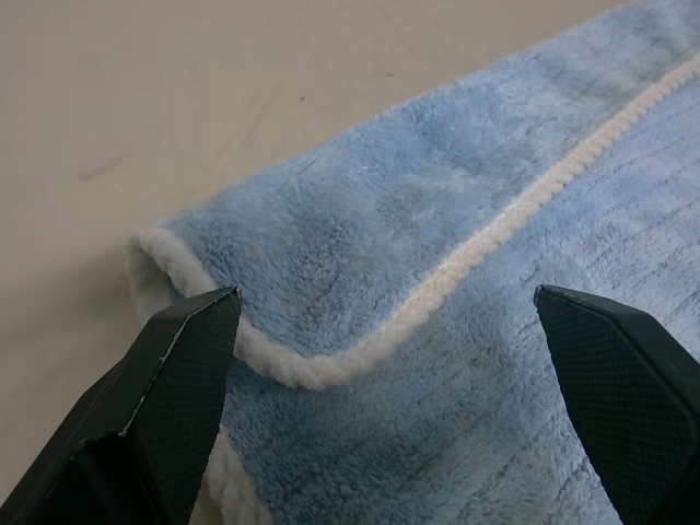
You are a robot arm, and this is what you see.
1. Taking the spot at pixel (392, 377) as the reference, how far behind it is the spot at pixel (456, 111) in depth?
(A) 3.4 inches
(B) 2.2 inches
B
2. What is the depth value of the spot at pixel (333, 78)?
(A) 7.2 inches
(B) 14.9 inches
A
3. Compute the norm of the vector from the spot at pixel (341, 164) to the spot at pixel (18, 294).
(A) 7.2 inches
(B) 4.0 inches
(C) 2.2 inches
B
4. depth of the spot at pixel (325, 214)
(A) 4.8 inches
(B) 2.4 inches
A
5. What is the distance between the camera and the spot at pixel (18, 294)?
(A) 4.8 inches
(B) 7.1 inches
A
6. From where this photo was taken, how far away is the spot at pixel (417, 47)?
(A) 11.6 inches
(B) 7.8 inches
B
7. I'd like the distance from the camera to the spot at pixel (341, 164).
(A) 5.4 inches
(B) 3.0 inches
A
